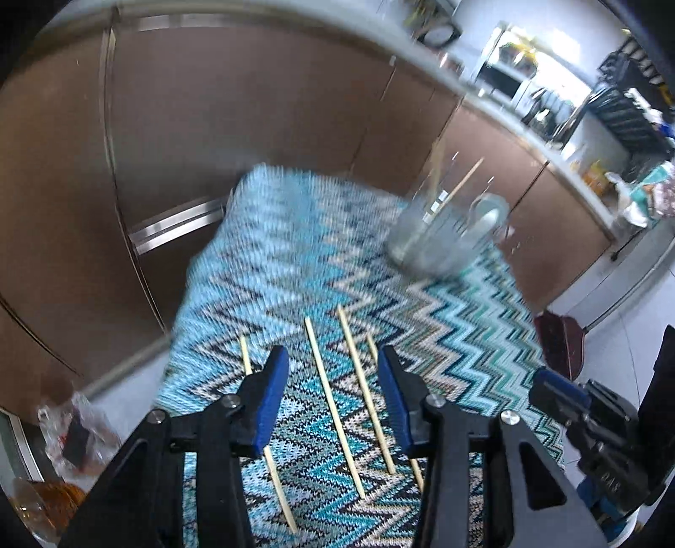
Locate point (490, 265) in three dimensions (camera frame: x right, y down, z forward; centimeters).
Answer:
(33.3, -4.0, 48.3)

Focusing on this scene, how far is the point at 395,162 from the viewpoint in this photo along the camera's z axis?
847 millimetres

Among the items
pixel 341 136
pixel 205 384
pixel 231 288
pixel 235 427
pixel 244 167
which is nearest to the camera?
pixel 235 427

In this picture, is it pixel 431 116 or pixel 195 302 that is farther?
pixel 431 116

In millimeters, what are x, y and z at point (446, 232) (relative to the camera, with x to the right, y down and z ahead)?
(150, -69, 318)

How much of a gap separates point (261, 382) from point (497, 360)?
0.37 m

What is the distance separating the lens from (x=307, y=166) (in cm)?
52.7

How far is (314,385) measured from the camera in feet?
0.77

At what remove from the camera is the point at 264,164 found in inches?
16.83

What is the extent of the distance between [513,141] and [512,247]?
473 mm

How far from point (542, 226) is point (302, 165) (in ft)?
3.28

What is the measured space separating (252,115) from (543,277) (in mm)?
1246

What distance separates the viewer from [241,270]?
0.28m

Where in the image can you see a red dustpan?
[561,342]

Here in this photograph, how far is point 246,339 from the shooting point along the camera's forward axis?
23.9 centimetres

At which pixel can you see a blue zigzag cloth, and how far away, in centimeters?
(295, 253), 32.8 centimeters

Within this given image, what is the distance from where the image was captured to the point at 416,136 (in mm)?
791

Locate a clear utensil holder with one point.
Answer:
[439,228]

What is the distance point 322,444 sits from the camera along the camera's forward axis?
19.9cm

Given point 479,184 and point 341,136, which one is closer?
point 341,136
